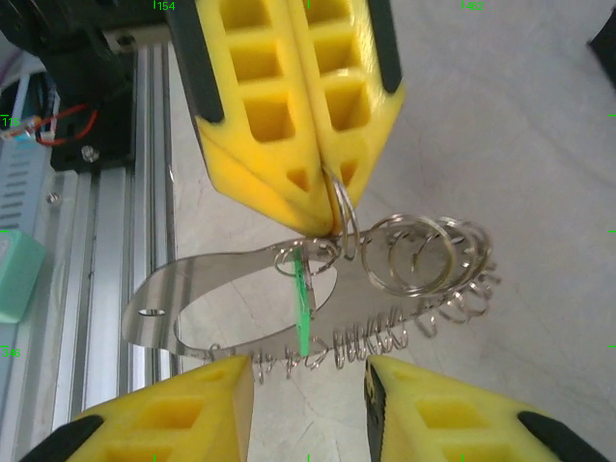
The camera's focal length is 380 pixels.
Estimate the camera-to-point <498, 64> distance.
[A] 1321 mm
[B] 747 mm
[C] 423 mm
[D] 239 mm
[C]
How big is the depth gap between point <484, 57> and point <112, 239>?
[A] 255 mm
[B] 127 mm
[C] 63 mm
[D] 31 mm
[B]
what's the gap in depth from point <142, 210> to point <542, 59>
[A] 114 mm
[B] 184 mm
[A]
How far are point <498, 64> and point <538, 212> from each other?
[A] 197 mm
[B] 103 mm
[A]
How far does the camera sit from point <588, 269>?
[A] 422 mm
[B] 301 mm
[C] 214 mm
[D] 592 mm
[B]
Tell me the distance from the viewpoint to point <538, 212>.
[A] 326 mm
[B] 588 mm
[A]
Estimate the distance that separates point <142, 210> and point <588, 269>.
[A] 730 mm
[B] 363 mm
[B]
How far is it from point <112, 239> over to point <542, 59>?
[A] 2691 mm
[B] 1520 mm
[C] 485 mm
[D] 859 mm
[C]
